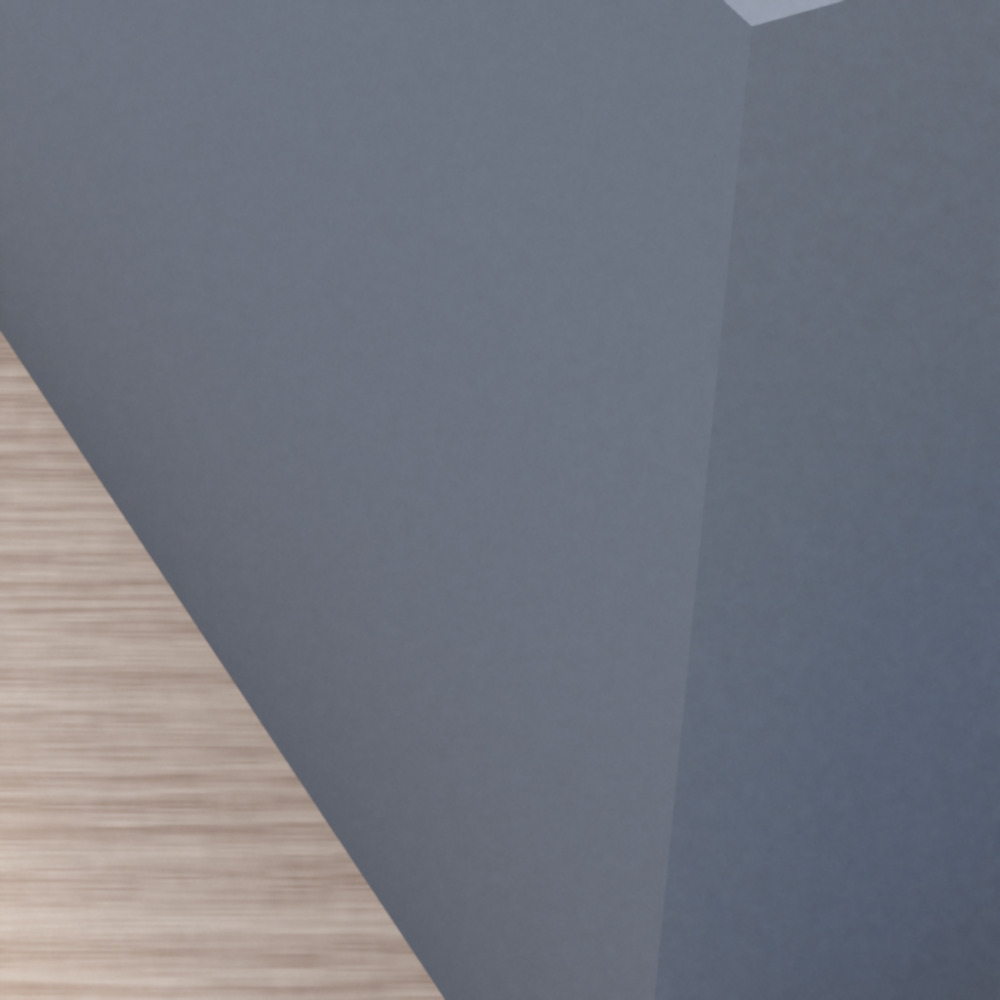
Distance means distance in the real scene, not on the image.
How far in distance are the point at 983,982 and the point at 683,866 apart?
0.264ft

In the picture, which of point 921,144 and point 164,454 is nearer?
point 921,144

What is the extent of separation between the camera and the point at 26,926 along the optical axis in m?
0.491

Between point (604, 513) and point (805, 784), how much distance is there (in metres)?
0.049

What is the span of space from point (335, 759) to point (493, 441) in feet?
0.390

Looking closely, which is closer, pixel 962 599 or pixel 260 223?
pixel 962 599

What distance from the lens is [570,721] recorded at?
39.7 centimetres

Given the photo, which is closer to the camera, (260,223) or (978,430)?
(978,430)

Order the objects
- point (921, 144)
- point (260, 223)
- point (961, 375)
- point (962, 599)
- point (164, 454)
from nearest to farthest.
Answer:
1. point (921, 144)
2. point (961, 375)
3. point (962, 599)
4. point (260, 223)
5. point (164, 454)

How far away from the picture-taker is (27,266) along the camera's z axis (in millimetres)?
576

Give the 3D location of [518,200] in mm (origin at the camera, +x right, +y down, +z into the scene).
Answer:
(2, -37, 361)

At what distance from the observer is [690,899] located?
390 millimetres

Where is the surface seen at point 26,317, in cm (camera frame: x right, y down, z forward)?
(-9.5, -3.7, 58.8)

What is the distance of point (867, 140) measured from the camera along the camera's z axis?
31.7cm

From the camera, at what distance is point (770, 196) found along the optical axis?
1.033 feet

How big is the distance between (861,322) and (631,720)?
7.0 cm

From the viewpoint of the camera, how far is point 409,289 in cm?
40.2

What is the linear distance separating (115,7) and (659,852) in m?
0.179

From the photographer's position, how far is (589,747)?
0.394 m

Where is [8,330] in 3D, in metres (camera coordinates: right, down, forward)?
(-0.101, -0.035, 0.604)

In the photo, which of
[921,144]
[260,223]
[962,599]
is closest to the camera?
[921,144]

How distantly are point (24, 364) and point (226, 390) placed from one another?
12.5 cm

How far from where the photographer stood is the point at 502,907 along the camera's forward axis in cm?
44.4
